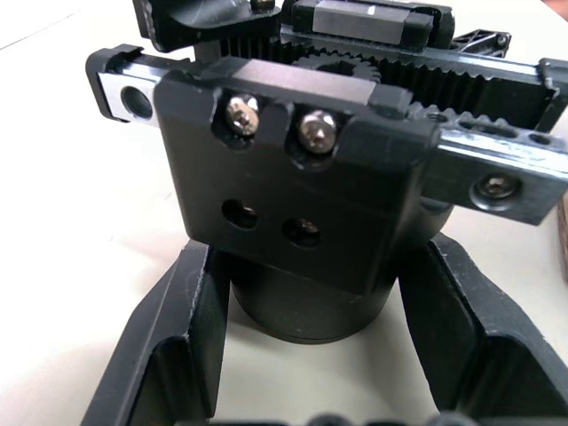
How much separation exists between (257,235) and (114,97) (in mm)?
43

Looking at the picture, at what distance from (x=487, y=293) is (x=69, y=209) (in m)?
0.129

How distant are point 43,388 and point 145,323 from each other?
0.044m

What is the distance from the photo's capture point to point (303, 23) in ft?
0.261

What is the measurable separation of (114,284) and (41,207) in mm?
49

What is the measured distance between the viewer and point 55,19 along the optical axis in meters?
0.269

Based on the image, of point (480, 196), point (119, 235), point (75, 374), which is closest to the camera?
point (480, 196)

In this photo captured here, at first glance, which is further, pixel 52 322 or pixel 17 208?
pixel 17 208

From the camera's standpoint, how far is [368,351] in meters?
0.092

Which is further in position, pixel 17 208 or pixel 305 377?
pixel 17 208

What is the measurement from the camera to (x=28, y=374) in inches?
3.26

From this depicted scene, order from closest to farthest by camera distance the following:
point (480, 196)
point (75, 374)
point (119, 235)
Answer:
point (480, 196) → point (75, 374) → point (119, 235)

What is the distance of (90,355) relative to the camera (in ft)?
0.284

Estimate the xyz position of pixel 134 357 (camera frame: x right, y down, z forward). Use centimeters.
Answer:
(-2.4, 2.4, 5.7)

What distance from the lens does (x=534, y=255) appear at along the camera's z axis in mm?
116

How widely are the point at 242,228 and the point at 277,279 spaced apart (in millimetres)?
19

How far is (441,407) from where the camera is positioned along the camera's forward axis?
0.068 m

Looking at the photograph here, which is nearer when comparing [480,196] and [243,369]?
[480,196]

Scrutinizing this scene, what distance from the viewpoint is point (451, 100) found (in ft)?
0.229

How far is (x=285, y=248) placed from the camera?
0.204 ft

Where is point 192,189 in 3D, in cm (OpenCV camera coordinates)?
(-1.6, -0.4, 6.2)

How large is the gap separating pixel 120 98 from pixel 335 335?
7.4cm

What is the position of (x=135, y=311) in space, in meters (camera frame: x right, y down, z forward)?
(-0.027, 0.018, 0.063)
